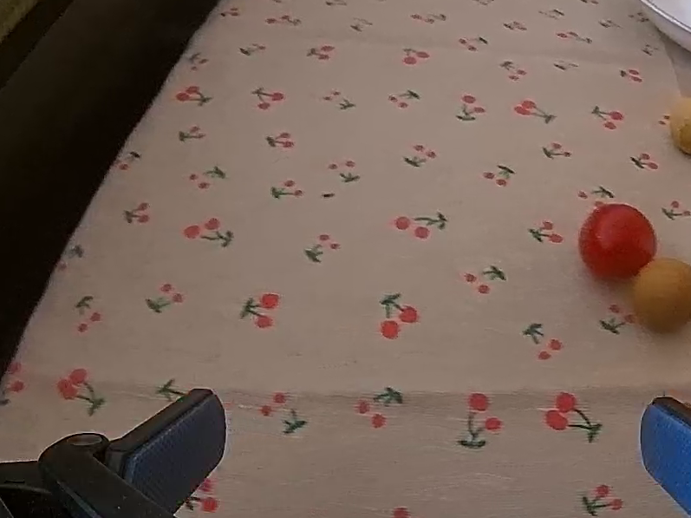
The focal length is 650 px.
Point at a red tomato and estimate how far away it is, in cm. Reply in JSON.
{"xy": [615, 235], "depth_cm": 22.1}
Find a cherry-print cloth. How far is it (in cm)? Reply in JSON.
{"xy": [335, 224], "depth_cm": 24.4}
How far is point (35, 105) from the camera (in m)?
0.232
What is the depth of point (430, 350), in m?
0.212
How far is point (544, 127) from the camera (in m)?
0.290
